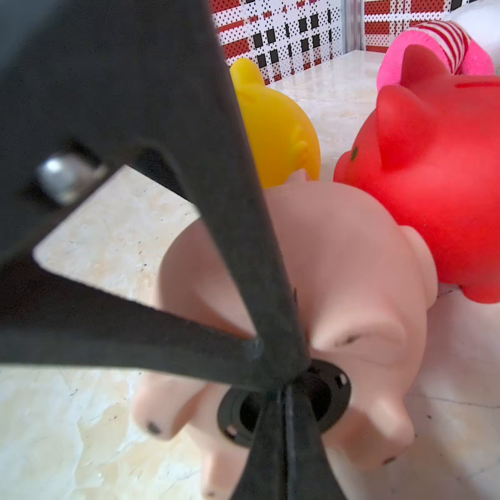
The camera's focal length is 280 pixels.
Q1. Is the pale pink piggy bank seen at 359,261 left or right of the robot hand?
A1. right

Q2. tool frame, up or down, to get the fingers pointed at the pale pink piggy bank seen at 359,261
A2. up

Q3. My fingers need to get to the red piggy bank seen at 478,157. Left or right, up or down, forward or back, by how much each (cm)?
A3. 7.9 centimeters to the right / 6.7 centimeters up / 5.5 centimeters forward

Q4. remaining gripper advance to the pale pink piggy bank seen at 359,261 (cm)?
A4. 1.1 centimeters

